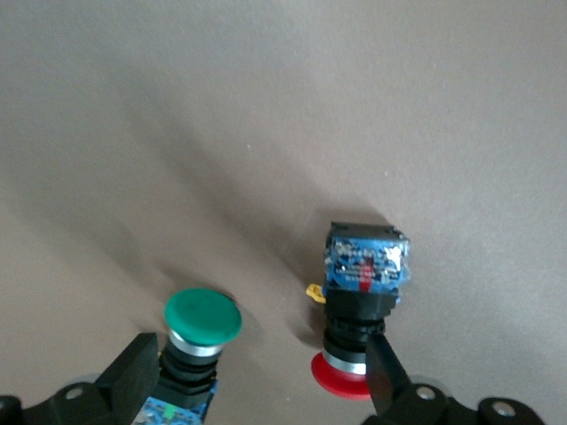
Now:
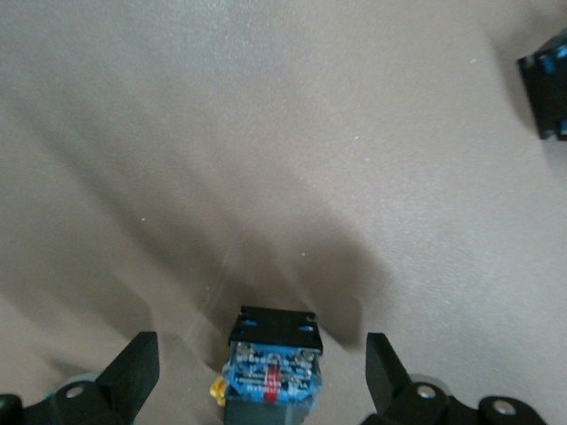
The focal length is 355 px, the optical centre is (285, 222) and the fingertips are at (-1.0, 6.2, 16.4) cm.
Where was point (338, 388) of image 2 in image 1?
[418, 292]
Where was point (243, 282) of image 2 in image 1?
[329, 204]
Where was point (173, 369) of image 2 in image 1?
[268, 282]
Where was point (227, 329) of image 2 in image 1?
[318, 244]
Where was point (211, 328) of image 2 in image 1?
[303, 245]
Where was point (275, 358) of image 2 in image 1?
[370, 251]
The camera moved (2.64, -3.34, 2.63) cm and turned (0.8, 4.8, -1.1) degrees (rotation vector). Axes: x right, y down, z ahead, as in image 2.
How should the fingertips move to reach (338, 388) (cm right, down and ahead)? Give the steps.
In image 1: (418, 292)
Lens distortion: small
With the camera's turn undone = (418, 292) rotated by (-0.8, -4.8, 1.1) degrees = (384, 297)
Parallax in y = 297 - 388 = -91 px
Pixels from centre = 297 - 222 = 75 px
Depth = (focal length * move down - pixels from centre * move ahead) / parallax = (355 * (-3.34) - 75 * 2.63) / (-91) = (-1185.7 - 197.25) / (-91) = -1382.95 / (-91) = 15.2 cm
Right of the camera = (x - centre x) * depth / focal length = (338 - 285) * 15.2 / 355 = 2.3 cm
Down from the camera = (y - centre y) * depth / focal length = (388 - 222) * 15.2 / 355 = 7.1 cm
Offset = (right, down, depth) - fingertips = (2.3, 7.1, 15.2) - (-1.0, 6.2, 16.4) = (3.3, 0.9, -1.2) cm
Between the fingers? maybe
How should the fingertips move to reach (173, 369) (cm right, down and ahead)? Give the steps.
In image 1: (268, 282)
Lens distortion: small
With the camera's turn undone = (268, 282) rotated by (-0.8, -4.8, 1.1) degrees = (237, 287)
Parallax in y = 287 - 369 = -82 px
Pixels from centre = 287 - 222 = 65 px
Depth = (focal length * move down - pixels from centre * move ahead) / parallax = (355 * (-3.34) - 65 * 2.63) / (-82) = (-1185.7 - 170.95) / (-82) = -1356.65 / (-82) = 16.5 cm
Right of the camera = (x - centre x) * depth / focal length = (173 - 285) * 16.5 / 355 = -5.2 cm
Down from the camera = (y - centre y) * depth / focal length = (369 - 222) * 16.5 / 355 = 6.8 cm
Offset = (right, down, depth) - fingertips = (-5.2, 6.8, 16.5) - (-1.0, 6.2, 16.4) = (-4.2, 0.6, 0.1) cm
Between the fingers? maybe
